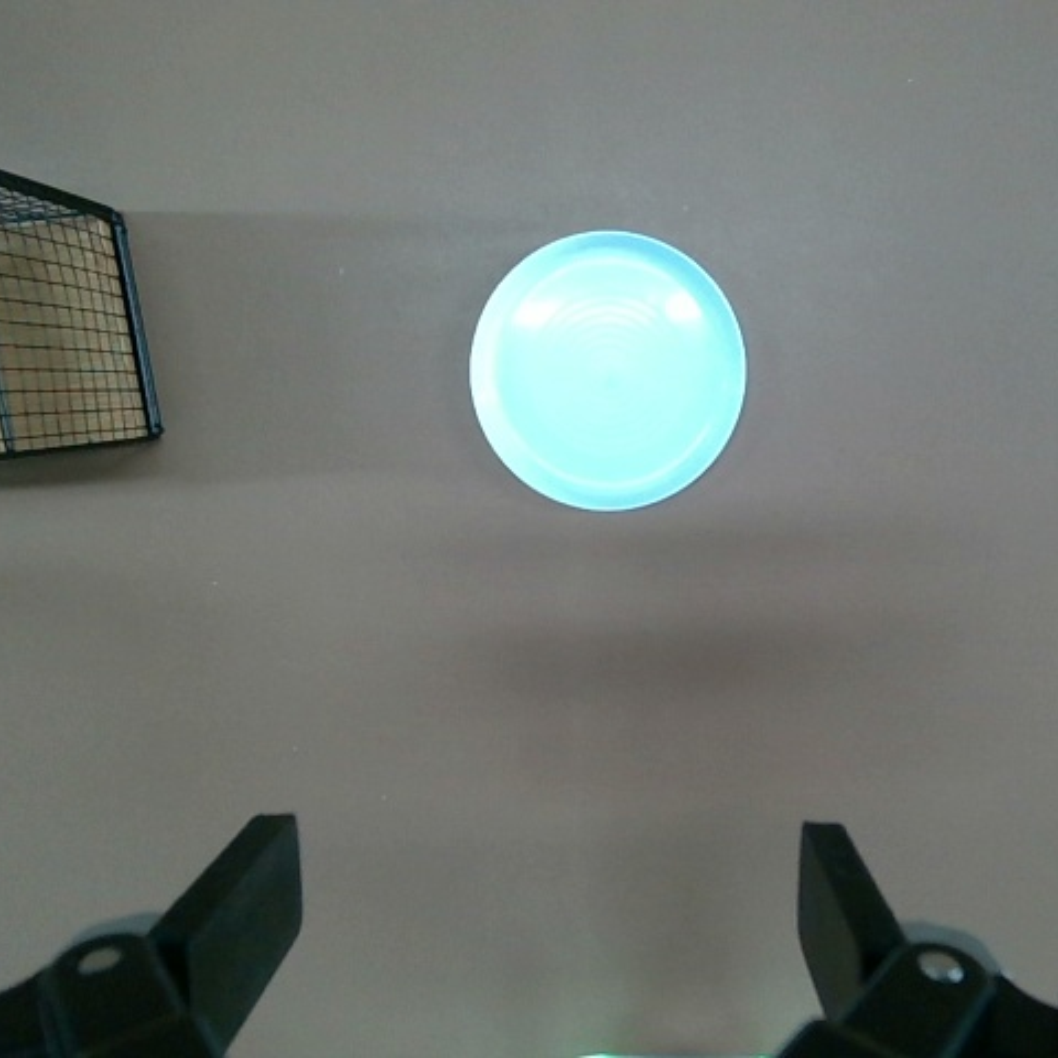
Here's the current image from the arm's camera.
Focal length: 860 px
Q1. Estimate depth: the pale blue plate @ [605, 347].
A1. I'd estimate 58.2 centimeters.

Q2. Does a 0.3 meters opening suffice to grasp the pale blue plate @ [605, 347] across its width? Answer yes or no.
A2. Yes.

